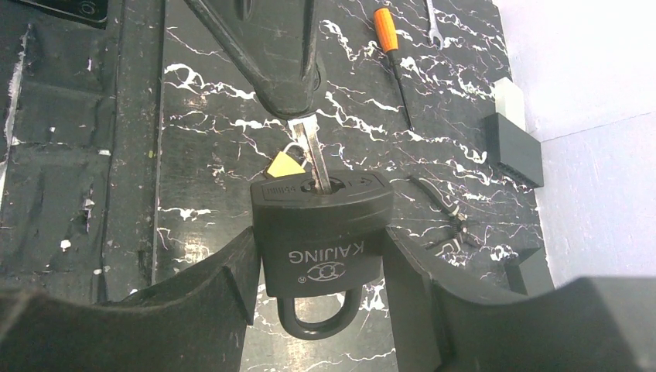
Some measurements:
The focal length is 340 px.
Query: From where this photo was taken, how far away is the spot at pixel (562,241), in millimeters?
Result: 647 mm
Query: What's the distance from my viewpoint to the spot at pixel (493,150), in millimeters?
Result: 605 mm
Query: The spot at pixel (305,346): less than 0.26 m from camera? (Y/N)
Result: N
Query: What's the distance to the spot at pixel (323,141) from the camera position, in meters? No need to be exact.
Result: 0.40 m
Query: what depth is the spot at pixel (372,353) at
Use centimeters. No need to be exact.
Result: 38 cm
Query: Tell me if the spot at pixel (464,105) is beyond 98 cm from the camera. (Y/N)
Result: N
